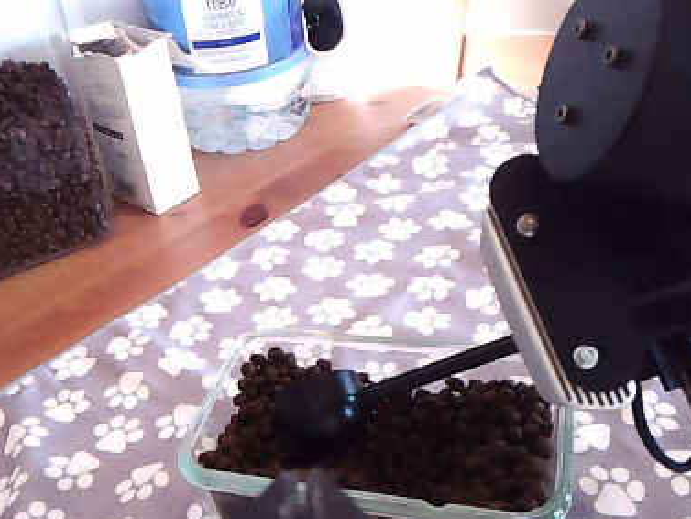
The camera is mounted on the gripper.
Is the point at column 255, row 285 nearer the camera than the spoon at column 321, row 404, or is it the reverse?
spoon at column 321, row 404
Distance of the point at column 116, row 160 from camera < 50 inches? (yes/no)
yes
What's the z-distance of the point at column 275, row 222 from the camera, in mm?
705
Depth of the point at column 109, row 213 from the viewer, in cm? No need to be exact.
71
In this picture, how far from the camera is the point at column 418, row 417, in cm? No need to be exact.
44
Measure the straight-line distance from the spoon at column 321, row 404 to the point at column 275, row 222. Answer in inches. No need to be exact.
12
